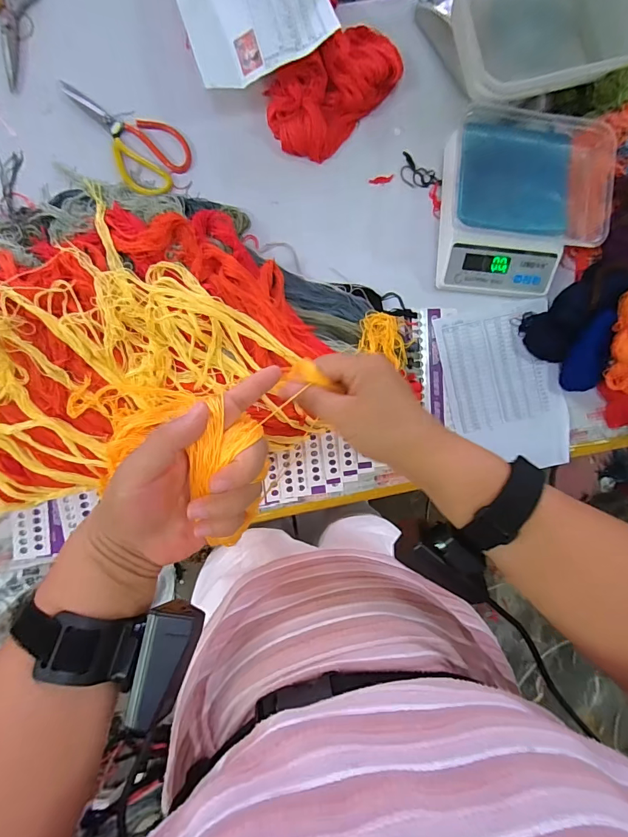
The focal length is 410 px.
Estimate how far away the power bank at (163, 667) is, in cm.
25.7
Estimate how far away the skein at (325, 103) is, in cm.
61.8
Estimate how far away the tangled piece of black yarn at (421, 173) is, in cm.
66.6
